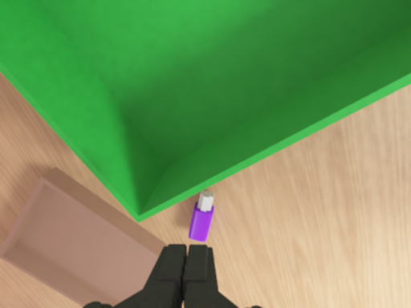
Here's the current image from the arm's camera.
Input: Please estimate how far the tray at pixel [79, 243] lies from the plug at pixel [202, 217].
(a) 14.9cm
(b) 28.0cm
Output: (a)
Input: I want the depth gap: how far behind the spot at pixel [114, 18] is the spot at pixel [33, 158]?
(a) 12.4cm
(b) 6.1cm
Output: (b)
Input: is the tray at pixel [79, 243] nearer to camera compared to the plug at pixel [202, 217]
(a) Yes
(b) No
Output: (b)
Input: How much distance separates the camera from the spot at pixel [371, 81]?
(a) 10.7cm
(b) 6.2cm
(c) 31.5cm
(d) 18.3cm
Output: (a)
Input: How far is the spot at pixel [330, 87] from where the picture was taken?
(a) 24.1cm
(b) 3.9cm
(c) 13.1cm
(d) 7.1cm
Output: (c)
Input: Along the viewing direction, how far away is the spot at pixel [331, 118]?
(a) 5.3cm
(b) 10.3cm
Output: (b)
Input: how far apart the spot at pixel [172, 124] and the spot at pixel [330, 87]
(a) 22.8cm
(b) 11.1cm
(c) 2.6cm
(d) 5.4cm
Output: (b)
